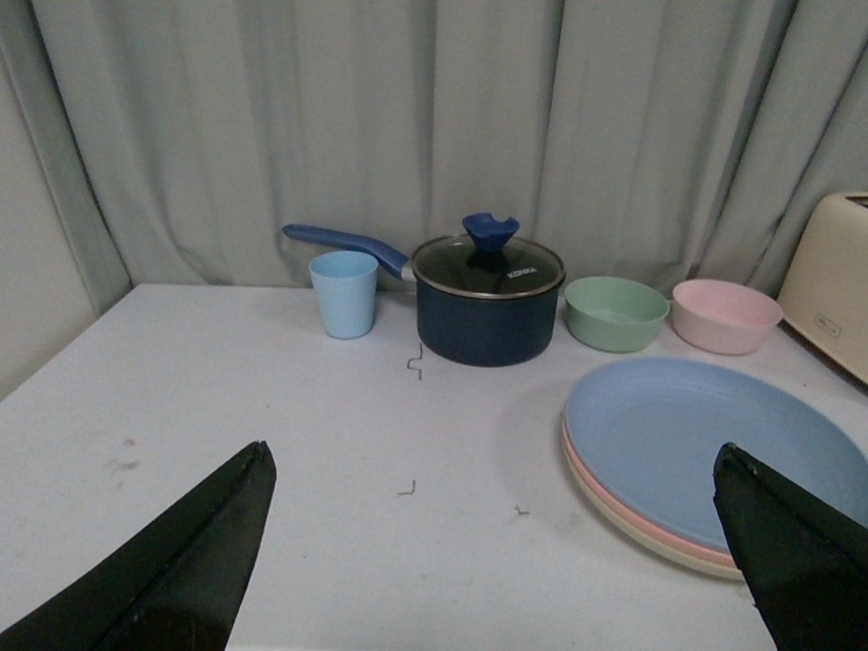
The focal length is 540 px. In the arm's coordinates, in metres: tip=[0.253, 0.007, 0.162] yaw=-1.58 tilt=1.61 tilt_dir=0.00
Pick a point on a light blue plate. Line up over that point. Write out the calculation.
Light blue plate: pixel (648, 421)
Spot straight below the gripper: below the image
Offset right in the image ≈ 0.197 m
Offset up in the image ≈ 0.323 m
Image right, in the arm's axes = (cos(yaw), sin(yaw)) = (cos(-1.58), sin(-1.58)) = (-0.009, -1.000)
Image up, in the arm's axes = (-sin(yaw), cos(yaw)) = (1.000, -0.009)
Move = offset right · image right + offset up · image up = 0.197 · (-0.009, -1.000) + 0.323 · (1.000, -0.009) = (0.321, -0.200) m
Goal = tip + move = (0.253, 0.007) + (0.321, -0.200) = (0.574, -0.193) m
Length of the move = √(0.321² + (-0.200)²) = 0.378 m
Lined up to begin with (within 0.02 m)? 0.378 ≥ 0.02, so no
